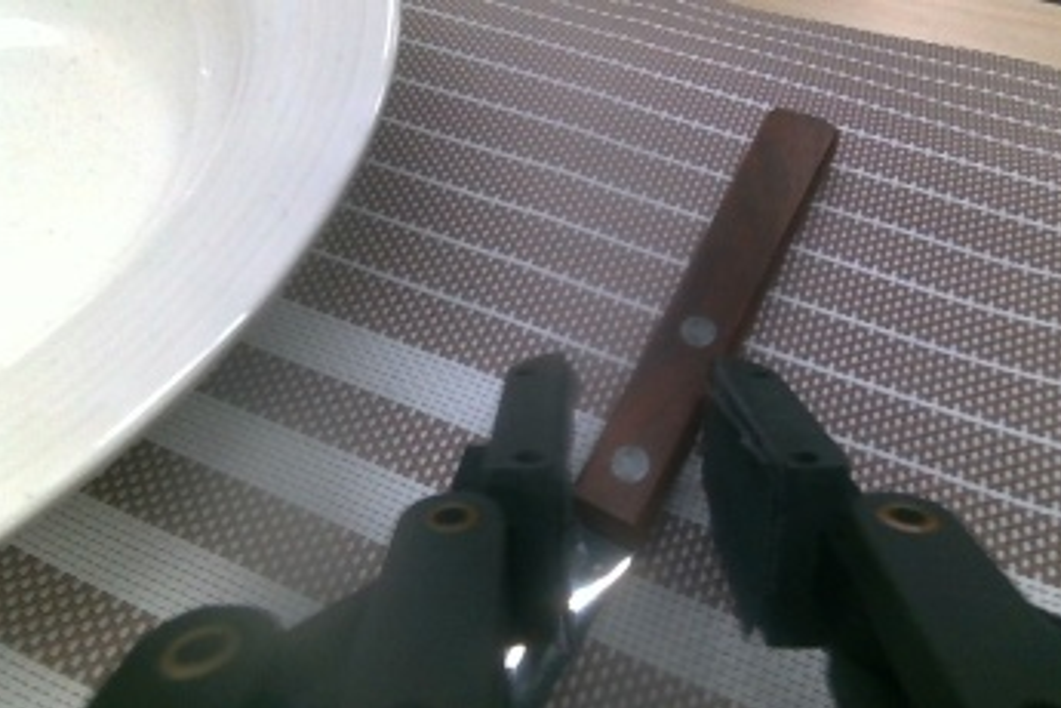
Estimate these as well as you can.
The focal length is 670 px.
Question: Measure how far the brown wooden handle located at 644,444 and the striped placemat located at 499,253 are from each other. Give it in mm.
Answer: 53 mm.

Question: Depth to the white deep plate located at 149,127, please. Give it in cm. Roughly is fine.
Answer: 13 cm.

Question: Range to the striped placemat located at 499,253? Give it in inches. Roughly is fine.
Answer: 5 in.

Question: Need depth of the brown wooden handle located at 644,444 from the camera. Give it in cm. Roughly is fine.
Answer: 10 cm.

